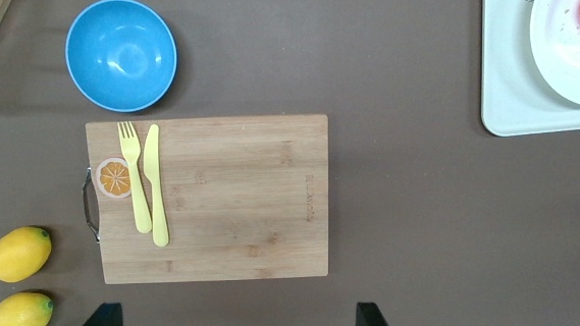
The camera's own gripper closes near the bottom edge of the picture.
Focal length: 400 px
Input: The orange seen at (113,178), left or right of the fingertips, and how much? A rough figure will do. Tell me briefly.
Output: 8 inches to the left, roughly.
Input: For this image, determine the depth of the orange seen at (113,178). A rough figure will do. Answer in a sentence.
Output: I'd say 21 inches.
Input: From the gripper's perspective, how far above or below its aim is the yellow knife seen at (152,148)? A rough figure will do. Tell me briefly.
Output: Estimate: 2 inches up.
Input: Side offset from my fingertips to the yellow knife seen at (152,148)? A rough figure will do. Answer in a sentence.
Output: My estimate is 6 inches to the left.
Input: Hey, is the cutting board seen at (245,178) within 7 inches of your fingertips right now? Yes or no?
Output: no
